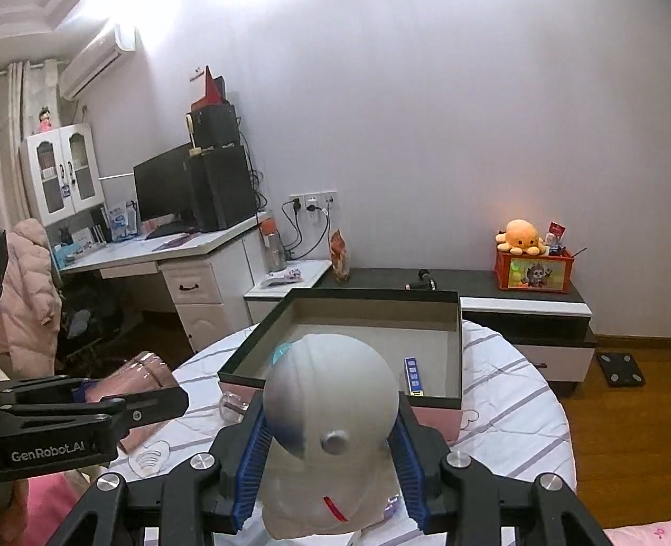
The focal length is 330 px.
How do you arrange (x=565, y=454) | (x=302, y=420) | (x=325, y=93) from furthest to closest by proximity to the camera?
(x=325, y=93)
(x=565, y=454)
(x=302, y=420)

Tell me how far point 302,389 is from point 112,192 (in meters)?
2.581

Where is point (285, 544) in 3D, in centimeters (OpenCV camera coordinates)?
(-4.1, 22.2, 20.0)

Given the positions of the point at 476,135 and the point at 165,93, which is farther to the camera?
the point at 165,93

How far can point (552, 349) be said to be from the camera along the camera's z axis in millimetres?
1037

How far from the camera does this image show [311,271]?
1525mm

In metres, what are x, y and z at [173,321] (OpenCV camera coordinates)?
(-1.223, 0.336, 2.233)

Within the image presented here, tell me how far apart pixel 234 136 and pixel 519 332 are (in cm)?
148.9

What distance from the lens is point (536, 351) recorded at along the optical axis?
1065 mm

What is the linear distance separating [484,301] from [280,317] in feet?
2.984

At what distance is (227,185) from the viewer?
54.51 inches

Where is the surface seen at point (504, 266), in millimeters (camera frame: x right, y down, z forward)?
(669, -44, 1178)

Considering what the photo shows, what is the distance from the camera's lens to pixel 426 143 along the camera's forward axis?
1303 mm

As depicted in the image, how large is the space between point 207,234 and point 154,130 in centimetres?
96.6

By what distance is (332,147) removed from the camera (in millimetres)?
1433

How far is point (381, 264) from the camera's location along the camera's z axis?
1572 millimetres

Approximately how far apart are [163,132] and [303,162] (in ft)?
3.114

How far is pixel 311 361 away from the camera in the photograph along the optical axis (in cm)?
9.5

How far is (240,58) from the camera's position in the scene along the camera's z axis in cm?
136.1

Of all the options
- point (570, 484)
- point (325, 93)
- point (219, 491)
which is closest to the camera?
point (219, 491)

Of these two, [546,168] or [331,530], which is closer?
[331,530]

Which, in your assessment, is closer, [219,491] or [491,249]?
[219,491]

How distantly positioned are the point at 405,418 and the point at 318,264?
4.938 feet
